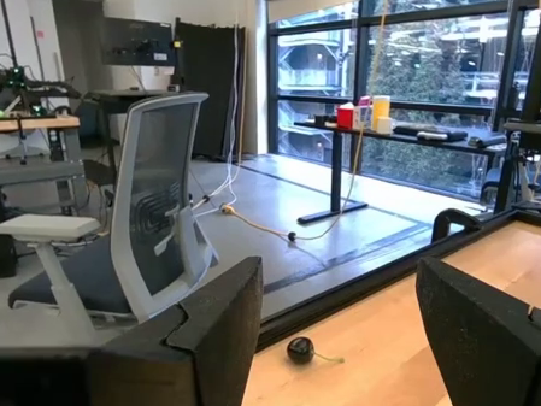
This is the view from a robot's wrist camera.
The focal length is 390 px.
Compute the depth of the surface at (90, 151) in camera coordinates.
2.92 m
Compute the depth of the surface at (145, 13) in camera coordinates.
4.80 m
Compute the depth of the surface at (5, 31) in camera coordinates.
4.27 m
Compute the depth of the surface at (275, 131) in camera coordinates.
4.95 m
